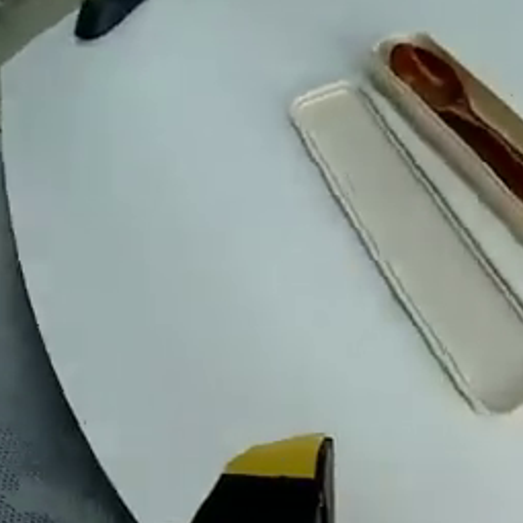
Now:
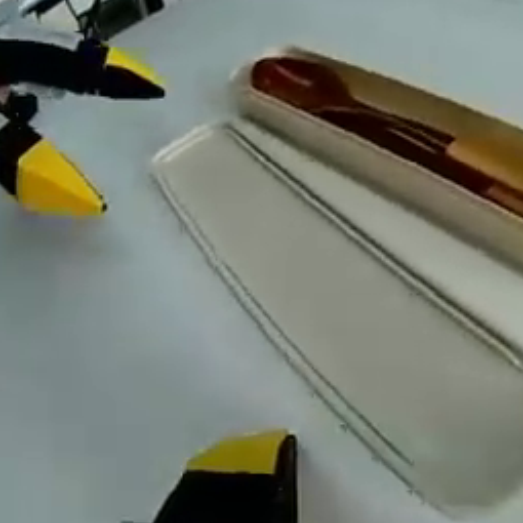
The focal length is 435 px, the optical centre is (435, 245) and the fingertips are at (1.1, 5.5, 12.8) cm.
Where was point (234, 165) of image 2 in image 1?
[360, 123]
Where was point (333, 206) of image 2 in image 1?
[432, 180]
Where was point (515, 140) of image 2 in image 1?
out of view
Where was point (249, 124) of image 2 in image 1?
[378, 94]
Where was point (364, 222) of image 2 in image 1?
[456, 208]
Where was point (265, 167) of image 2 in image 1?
[384, 131]
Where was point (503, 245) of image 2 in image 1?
out of view
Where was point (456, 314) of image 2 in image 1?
[505, 292]
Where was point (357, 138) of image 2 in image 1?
[461, 142]
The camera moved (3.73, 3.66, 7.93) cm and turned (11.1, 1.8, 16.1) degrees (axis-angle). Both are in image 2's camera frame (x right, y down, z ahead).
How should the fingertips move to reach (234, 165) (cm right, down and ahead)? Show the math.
Match in image 1: (360, 123)
Lens distortion: too large to triangulate
Depth: about 21.0 cm
Right of the camera: about -10.6 cm
Down from the camera: about -4.3 cm
Offset = (right, down, depth) - fingertips = (-10.6, -4.3, 21.0) - (1.1, 5.5, 12.8) = (-11.7, -9.8, 8.2) cm
Would the fingertips close on that exact spot? no
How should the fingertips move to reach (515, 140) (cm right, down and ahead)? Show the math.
Match in image 1: out of view, so can't triangulate
Depth: about 18.8 cm
Right of the camera: about 3.6 cm
Down from the camera: about -4.7 cm
Offset = (right, down, depth) - fingertips = (3.6, -4.7, 18.8) - (1.1, 5.5, 12.8) = (2.5, -10.2, 6.0) cm
Would the fingertips close on that exact spot? no
